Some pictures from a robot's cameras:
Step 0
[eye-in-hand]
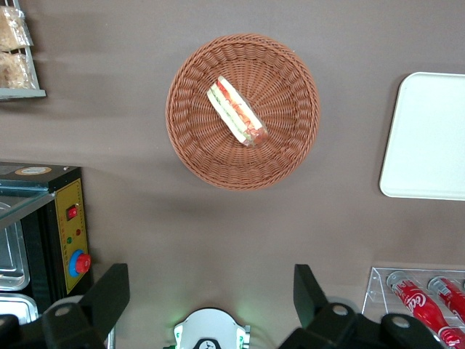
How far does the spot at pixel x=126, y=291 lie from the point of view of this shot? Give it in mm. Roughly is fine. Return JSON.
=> {"result_mm": 147}
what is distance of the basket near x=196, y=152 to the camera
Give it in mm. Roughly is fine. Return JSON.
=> {"result_mm": 586}
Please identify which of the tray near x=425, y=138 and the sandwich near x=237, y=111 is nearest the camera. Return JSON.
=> {"result": "sandwich"}
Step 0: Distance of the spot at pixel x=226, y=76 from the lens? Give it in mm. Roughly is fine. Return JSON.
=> {"result_mm": 554}
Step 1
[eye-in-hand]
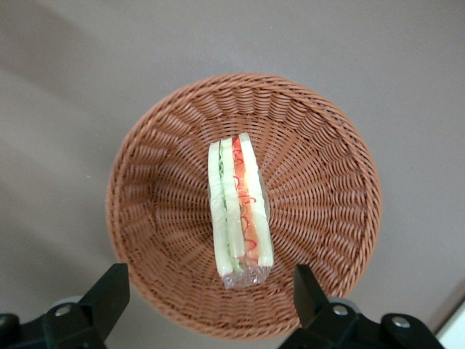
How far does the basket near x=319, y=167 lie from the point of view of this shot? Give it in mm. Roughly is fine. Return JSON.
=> {"result_mm": 332}
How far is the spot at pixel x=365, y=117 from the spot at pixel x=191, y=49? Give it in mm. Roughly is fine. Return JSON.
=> {"result_mm": 224}
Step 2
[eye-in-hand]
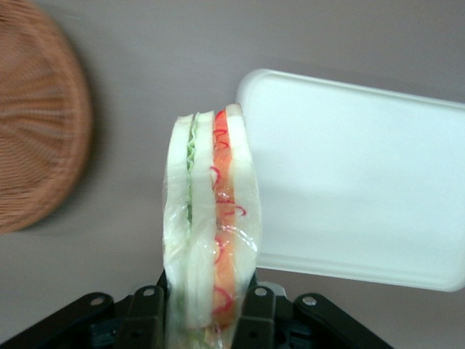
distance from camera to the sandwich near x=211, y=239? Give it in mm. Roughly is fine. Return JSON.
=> {"result_mm": 132}
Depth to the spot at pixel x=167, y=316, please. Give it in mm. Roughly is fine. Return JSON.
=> {"result_mm": 120}
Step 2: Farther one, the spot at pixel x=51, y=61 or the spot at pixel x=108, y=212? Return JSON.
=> {"result": "spot at pixel x=108, y=212"}
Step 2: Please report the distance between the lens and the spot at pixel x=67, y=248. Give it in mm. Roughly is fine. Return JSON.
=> {"result_mm": 397}
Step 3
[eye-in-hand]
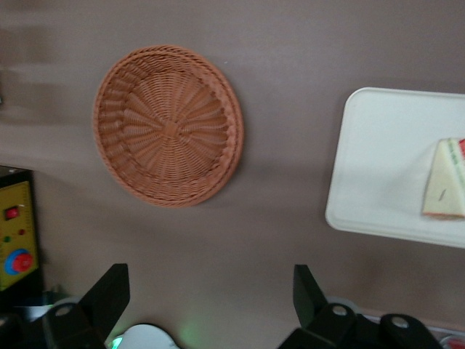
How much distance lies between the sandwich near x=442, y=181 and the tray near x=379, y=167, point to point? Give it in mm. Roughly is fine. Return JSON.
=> {"result_mm": 112}
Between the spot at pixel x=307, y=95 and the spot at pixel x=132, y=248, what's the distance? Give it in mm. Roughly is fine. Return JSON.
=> {"result_mm": 509}
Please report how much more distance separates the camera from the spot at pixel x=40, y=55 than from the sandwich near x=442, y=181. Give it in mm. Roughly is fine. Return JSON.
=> {"result_mm": 80}
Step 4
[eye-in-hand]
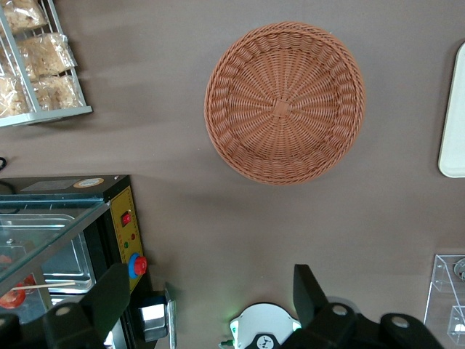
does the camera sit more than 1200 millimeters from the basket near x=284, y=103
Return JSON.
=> {"result": false}
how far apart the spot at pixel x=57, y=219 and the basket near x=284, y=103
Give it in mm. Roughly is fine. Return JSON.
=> {"result_mm": 472}
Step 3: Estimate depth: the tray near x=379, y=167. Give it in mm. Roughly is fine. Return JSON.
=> {"result_mm": 514}
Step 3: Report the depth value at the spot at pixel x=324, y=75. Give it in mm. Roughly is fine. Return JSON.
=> {"result_mm": 495}
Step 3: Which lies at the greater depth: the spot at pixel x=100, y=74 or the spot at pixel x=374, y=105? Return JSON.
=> {"result": "spot at pixel x=100, y=74"}
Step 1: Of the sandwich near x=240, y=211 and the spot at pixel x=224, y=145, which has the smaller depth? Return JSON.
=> {"result": "sandwich near x=240, y=211"}
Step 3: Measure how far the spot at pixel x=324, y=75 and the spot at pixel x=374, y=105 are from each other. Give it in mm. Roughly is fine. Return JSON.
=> {"result_mm": 102}
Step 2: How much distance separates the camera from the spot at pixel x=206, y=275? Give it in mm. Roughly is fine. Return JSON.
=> {"result_mm": 124}
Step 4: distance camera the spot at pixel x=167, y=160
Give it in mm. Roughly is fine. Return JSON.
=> {"result_mm": 635}
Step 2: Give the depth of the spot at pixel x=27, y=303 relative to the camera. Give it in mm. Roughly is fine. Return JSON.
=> {"result_mm": 410}
